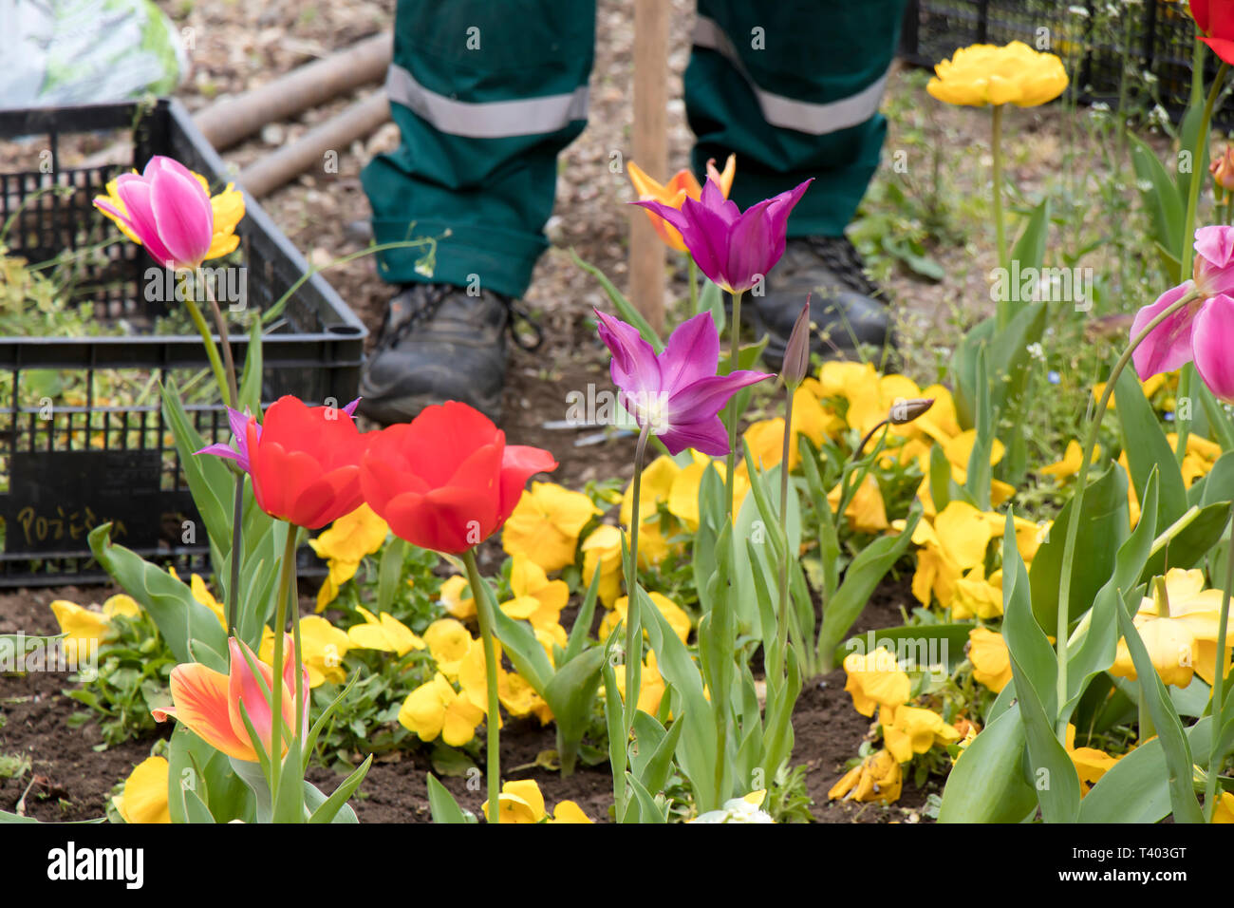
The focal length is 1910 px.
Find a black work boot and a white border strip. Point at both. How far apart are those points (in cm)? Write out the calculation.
Black work boot: pixel (437, 352), depth ≈ 169.0 cm
White border strip: pixel (488, 110), depth ≈ 169.1 cm
Gap across the image ≈ 21.8 cm
Depth gap = 169.1 - 169.0 = 0.1 cm
Distance = sqrt(gap across the image^2 + depth gap^2) = sqrt(21.8^2 + 0.1^2) = 21.8 cm
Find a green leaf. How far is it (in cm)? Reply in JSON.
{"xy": [1164, 727], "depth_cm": 86.6}
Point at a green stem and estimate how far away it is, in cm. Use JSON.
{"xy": [1077, 505], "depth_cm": 92.8}
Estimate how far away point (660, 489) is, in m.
1.359
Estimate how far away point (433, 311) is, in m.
1.745
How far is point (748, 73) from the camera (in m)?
1.831
